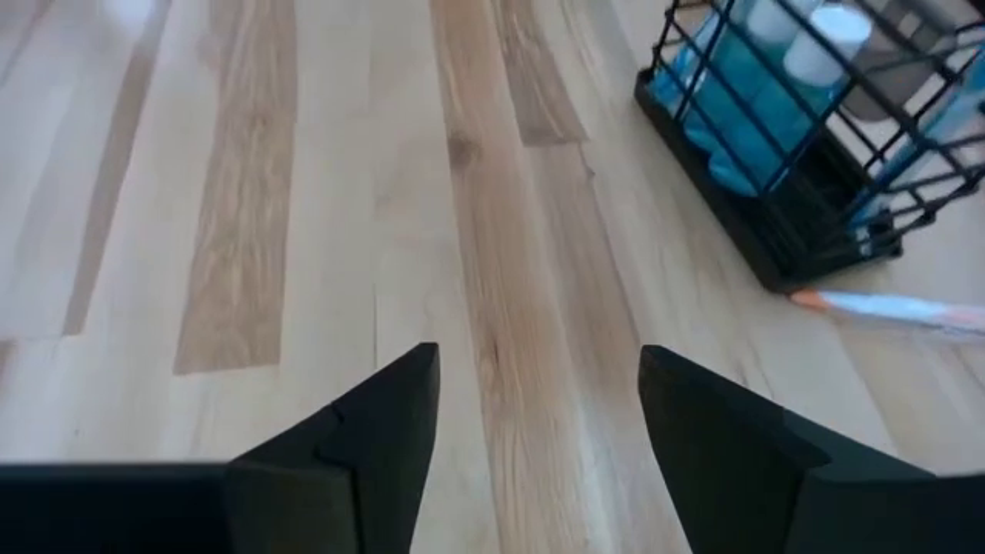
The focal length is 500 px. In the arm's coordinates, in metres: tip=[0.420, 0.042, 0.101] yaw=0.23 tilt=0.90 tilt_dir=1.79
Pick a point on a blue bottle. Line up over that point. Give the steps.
Blue bottle: at (816, 74)
Spot straight below the gripper: (512, 462)
Gap right in the image ≈ 0.119 m
Gap up in the image ≈ 0.131 m
Image right, in the arm's axes = (cos(yaw), sin(yaw)) = (cos(0.23), sin(0.23)) = (0.974, 0.228)
Image up, in the arm's axes = (-sin(yaw), cos(yaw)) = (-0.228, 0.974)
Move = gap right × image right + gap up × image up = 0.119 × (0.974, 0.228) + 0.131 × (-0.228, 0.974) = (0.086, 0.155) m
Target = tip + move = (0.420, 0.042) + (0.086, 0.155) = (0.506, 0.197) m
Distance to move = √(0.086² + 0.155²) = 0.177 m
Lined up already (within 0.02 m)? 0.177 ≥ 0.02, so no
